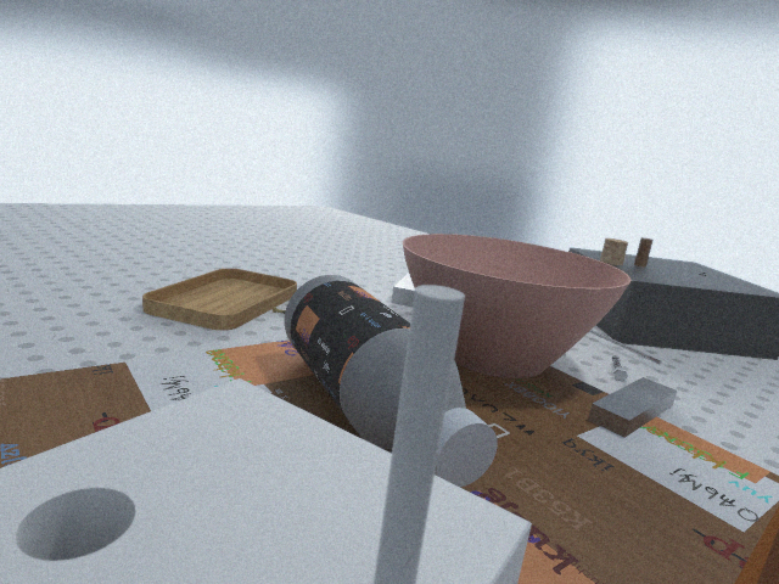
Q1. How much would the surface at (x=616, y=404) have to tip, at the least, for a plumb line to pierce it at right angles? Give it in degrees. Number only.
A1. 0

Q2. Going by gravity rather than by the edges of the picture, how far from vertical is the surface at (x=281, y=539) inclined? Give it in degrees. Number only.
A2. 90

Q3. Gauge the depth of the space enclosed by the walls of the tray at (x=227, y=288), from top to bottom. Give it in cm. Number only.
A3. 1.1

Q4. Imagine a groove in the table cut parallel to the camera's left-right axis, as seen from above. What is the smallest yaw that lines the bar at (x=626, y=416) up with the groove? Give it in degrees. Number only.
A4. 42

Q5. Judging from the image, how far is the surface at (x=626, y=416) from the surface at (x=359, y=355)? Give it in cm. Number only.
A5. 17.1

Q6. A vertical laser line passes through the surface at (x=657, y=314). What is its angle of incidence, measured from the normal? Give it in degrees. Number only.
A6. 90

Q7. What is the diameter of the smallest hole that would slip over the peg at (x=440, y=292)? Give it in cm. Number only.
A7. 0.7

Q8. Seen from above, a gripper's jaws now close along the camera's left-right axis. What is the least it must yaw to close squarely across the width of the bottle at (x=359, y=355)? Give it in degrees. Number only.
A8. 29

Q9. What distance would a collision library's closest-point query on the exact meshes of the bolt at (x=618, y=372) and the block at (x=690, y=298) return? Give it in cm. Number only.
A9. 6.0

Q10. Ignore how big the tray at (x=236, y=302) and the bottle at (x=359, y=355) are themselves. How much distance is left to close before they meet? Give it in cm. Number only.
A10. 6.6

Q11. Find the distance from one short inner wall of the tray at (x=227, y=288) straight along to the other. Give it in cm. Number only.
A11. 12.5

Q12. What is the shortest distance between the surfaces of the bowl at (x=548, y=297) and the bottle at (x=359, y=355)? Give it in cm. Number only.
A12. 3.5

